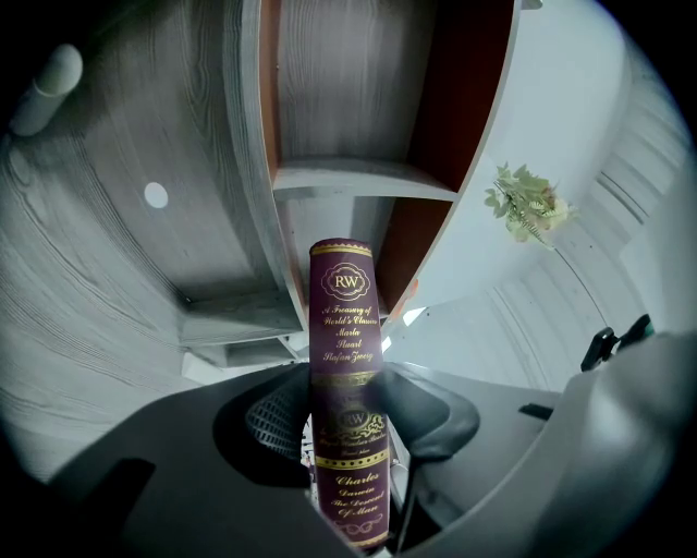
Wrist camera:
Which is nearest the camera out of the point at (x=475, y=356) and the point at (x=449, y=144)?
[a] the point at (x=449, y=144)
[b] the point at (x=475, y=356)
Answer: a
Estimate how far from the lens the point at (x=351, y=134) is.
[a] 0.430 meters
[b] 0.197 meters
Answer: b
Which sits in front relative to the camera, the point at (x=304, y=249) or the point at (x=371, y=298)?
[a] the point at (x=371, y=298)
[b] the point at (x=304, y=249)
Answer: a
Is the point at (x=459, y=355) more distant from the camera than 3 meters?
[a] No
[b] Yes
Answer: a
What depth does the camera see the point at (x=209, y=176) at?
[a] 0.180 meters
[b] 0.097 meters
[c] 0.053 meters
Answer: a
